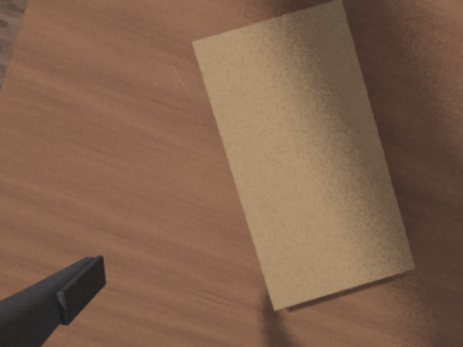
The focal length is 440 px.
how far in front of the tool tip is the box @ [305, 154], along the approach Approximately 11.7 centimeters.
how far in front of the tool tip is the spot at [383, 10], along the approach Approximately 16.0 centimeters.
how far in front of the tool tip is the spot at [436, 337], along the approach Approximately 12.8 centimeters.
how far in front of the tool tip is the spot at [191, 116], along the approach Approximately 14.4 centimeters.
Does the extended centerline of the gripper come within 3 centimeters of the spot at [191, 116]? True or false? false
Is the spot at [436, 337] on the left or right of the gripper as seen in the photo? Right, judging by the image.
Need to know: does aligning with the spot at [383, 10] require a leftward move of the jaws? True or false? false
Gripper-to-box @ [305, 154] alignment offset, please. You'd go 0.4 centimeters to the right and 1.1 centimeters up.
